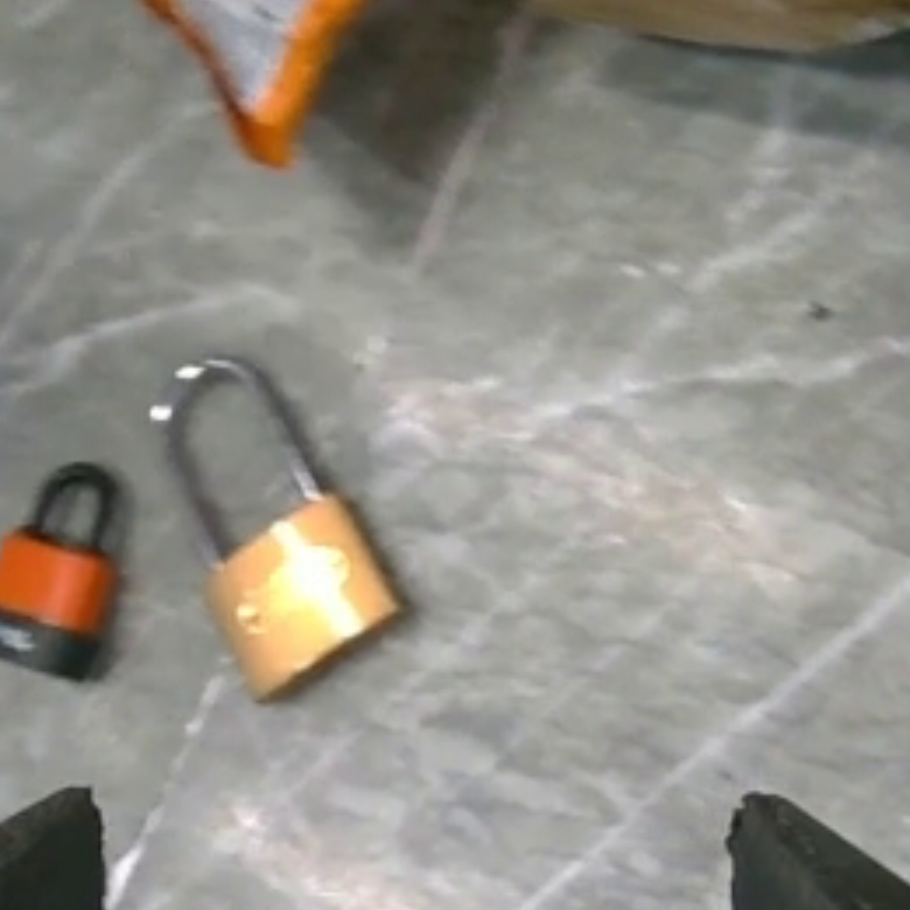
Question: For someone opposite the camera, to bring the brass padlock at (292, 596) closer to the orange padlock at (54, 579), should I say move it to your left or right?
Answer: Right

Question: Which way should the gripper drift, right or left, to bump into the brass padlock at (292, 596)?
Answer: Left

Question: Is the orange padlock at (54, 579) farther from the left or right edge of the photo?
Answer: Right

